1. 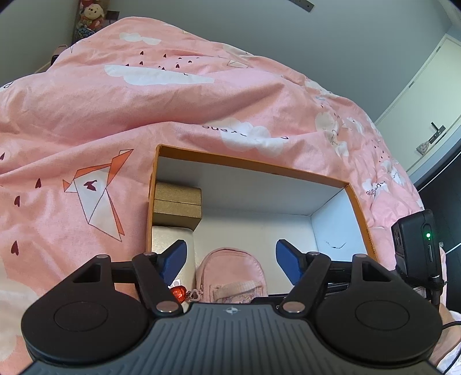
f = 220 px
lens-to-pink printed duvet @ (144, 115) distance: 30.7 centimetres.
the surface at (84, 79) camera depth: 26.4 centimetres.
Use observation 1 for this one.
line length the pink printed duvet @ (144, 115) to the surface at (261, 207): 24.0 centimetres.
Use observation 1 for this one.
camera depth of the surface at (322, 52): 154.9 centimetres.
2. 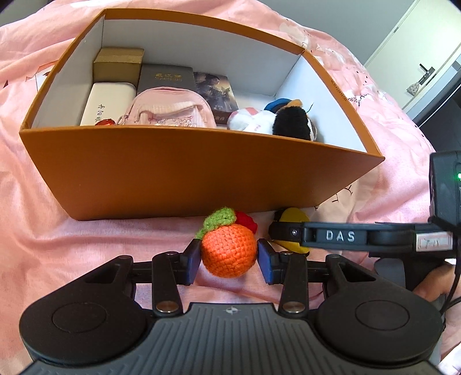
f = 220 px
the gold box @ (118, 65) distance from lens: 19.0 centimetres.
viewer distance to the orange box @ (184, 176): 13.4 centimetres.
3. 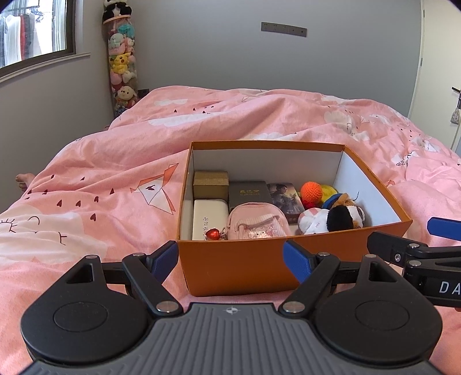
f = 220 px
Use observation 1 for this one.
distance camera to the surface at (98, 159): 25.3 centimetres.
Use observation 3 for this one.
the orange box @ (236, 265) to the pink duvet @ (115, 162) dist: 37.8 centimetres.
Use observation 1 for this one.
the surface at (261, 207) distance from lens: 34.6 centimetres.
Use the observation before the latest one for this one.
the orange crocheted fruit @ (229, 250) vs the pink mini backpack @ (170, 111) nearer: The orange crocheted fruit.
